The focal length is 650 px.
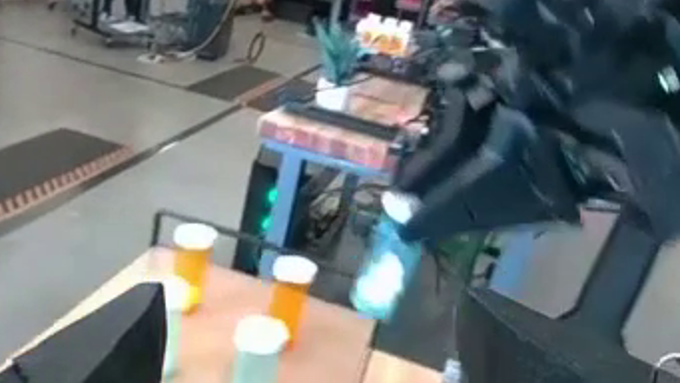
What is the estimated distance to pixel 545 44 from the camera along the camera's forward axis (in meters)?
0.308

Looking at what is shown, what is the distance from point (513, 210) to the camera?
1.030ft

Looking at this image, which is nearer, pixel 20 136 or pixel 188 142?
pixel 20 136

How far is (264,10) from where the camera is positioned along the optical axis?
605.5cm

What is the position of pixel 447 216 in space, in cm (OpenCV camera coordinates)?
(5.0, 1.2, 31.6)

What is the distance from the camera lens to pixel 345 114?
5.783ft

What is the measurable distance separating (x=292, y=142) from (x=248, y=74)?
425.1 centimetres

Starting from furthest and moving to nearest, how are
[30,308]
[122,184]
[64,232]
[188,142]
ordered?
[188,142]
[122,184]
[64,232]
[30,308]

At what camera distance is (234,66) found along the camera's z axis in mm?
5872

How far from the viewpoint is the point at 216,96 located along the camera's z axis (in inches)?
197.13

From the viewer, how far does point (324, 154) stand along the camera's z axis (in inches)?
62.87

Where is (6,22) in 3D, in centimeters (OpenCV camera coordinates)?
(-316.5, -160.9, 584.1)

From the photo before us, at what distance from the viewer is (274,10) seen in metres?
6.040

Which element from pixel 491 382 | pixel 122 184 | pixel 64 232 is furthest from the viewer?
pixel 122 184

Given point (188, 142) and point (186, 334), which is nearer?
point (186, 334)

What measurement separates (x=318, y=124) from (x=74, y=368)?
159.4cm

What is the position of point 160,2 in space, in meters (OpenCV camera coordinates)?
(-1.695, -1.777, 5.968)

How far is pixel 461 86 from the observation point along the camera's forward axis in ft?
1.090

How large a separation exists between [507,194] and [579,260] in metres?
3.137

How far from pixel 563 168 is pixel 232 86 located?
16.881 ft

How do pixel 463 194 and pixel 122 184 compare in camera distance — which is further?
pixel 122 184

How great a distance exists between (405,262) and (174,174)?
3.226m

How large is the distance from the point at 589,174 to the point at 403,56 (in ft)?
6.080
